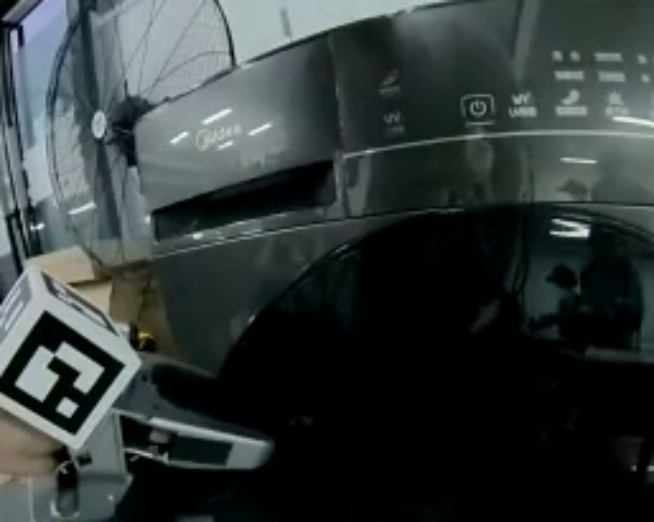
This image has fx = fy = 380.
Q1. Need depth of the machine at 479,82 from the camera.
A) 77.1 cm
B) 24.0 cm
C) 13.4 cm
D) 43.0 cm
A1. B

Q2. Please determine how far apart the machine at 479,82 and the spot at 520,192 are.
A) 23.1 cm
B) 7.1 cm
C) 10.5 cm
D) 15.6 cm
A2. B

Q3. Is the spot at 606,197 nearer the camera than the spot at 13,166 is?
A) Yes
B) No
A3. A

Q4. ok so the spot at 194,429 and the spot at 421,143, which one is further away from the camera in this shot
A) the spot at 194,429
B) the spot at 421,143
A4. B

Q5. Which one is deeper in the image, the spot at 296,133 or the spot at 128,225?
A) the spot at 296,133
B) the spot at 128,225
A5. B

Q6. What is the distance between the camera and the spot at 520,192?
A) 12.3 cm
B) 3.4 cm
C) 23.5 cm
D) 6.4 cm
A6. C

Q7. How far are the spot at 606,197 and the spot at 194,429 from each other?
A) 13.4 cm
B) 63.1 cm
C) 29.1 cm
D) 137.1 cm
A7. C

